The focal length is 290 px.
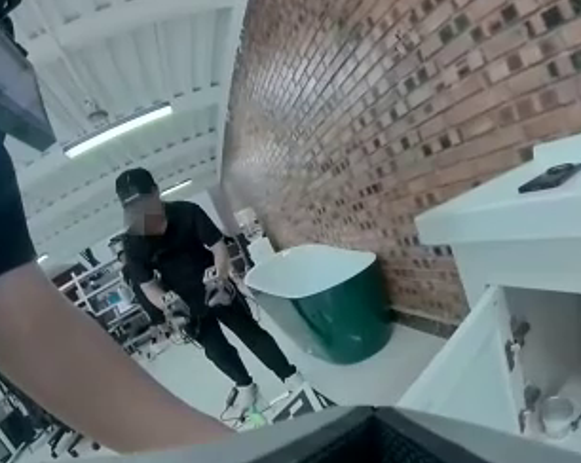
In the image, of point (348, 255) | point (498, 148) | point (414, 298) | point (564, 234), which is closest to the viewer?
point (564, 234)

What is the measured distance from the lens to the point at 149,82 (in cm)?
304.0

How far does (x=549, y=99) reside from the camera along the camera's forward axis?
0.495 metres

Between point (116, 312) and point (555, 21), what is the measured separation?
6366 mm

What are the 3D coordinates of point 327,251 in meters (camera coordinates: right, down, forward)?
(0.268, 0.146, 2.128)

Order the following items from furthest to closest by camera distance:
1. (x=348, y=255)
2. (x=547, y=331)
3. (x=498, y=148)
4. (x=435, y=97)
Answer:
(x=348, y=255) → (x=435, y=97) → (x=498, y=148) → (x=547, y=331)

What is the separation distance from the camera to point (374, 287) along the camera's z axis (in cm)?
151.9

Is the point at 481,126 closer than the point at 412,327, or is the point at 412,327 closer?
the point at 481,126

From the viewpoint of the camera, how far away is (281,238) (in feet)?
12.016

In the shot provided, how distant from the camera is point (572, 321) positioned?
469 millimetres

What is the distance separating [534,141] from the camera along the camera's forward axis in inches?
22.57

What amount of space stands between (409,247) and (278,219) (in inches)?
87.01

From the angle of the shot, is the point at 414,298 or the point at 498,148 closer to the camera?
the point at 498,148

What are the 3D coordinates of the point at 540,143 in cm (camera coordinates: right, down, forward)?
(62.7, -25.9, 55.9)

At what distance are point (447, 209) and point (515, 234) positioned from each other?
13.8cm

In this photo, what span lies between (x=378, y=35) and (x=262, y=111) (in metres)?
1.557

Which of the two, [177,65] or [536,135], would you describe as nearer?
[536,135]

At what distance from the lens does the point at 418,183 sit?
3.527 feet

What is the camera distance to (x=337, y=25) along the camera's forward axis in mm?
1141

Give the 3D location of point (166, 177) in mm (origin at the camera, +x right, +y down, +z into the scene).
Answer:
(-2474, -1078, 5839)

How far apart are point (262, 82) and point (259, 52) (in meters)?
0.225

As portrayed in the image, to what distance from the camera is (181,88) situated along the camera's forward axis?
3429mm

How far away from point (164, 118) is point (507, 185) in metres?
4.502
